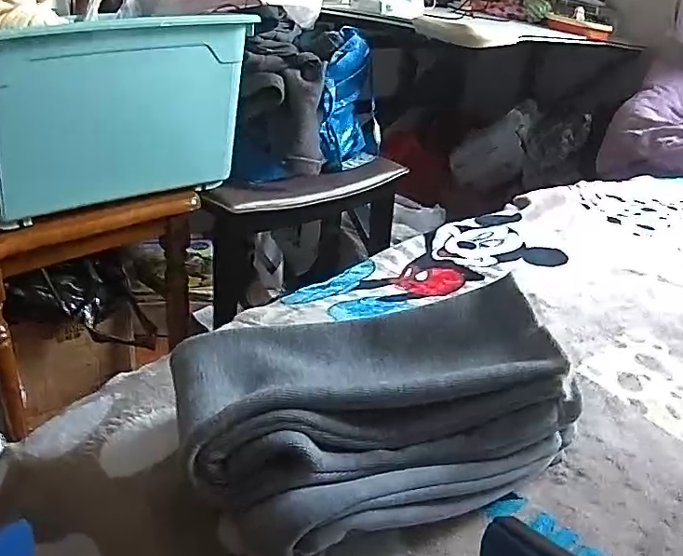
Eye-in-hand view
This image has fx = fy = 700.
The surface at (579, 339) is at a depth of 62.8 centimeters.
Seen from the camera, the surface at (178, 317) lies at a depth of 115.1 centimeters.
The depth of the surface at (640, 436) is 50.8 centimeters.
The surface at (331, 181) and the folded grey garment @ (373, 413) are 89.9 centimeters apart.
